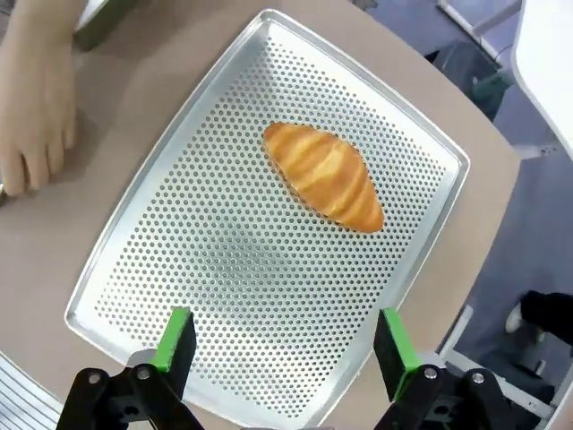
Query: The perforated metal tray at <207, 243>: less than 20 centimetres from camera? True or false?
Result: False
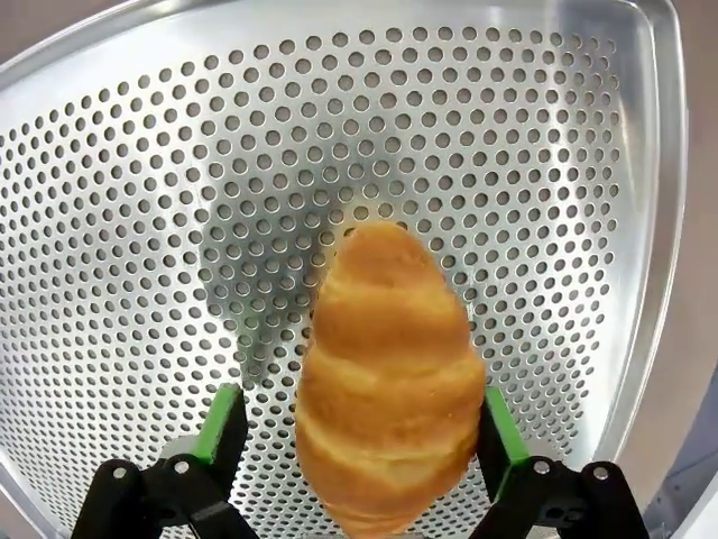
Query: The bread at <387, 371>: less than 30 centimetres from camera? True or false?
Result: True
